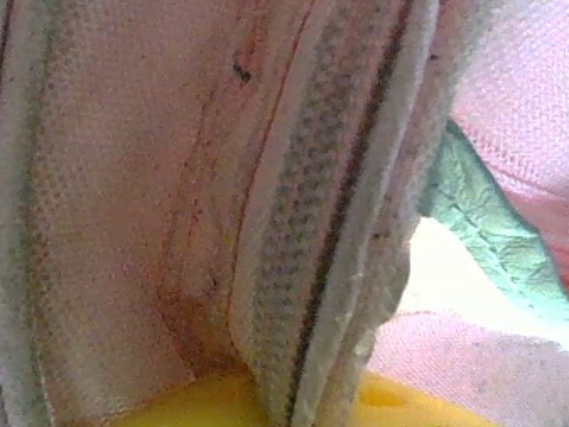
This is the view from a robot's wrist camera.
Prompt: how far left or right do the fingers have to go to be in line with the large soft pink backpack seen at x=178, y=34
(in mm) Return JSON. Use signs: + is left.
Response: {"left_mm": 14}

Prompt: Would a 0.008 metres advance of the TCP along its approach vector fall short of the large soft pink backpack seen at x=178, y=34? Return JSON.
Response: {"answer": true}

